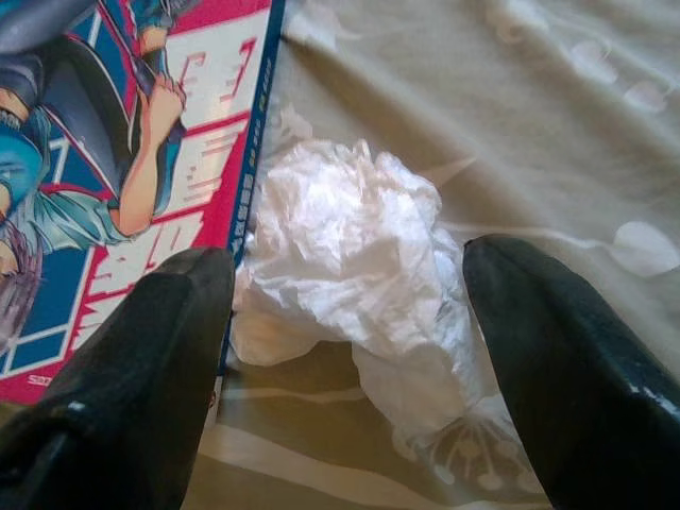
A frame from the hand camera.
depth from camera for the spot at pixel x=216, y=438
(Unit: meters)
0.132
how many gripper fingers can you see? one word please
two
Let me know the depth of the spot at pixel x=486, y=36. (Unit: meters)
0.151
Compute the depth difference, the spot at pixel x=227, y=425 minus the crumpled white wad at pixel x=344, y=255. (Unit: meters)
0.037
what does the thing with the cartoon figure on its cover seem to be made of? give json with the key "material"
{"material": "paper"}
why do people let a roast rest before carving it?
resting helps the meat hold on to its juices when it's cut.
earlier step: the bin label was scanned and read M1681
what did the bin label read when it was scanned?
the bin label read M1681.
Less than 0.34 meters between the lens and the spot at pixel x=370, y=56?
Yes
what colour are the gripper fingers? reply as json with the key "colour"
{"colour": "black"}
